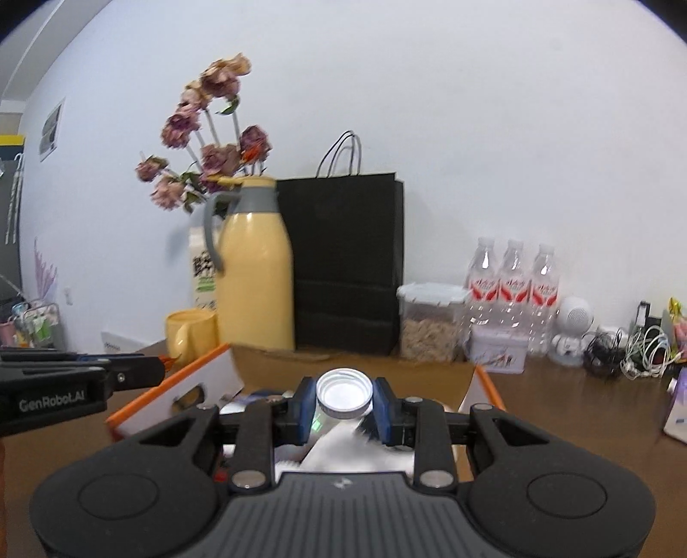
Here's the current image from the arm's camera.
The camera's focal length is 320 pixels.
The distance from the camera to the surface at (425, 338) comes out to 53 centimetres.
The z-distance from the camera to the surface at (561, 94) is 44 centimetres.
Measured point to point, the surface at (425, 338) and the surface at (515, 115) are 50 centimetres apart.
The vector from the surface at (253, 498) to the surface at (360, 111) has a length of 72 centimetres.
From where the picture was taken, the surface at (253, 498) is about 5 centimetres away.
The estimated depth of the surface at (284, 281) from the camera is 52 centimetres.
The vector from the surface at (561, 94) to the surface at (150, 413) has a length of 87 centimetres.
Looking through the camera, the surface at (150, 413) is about 25 centimetres away.
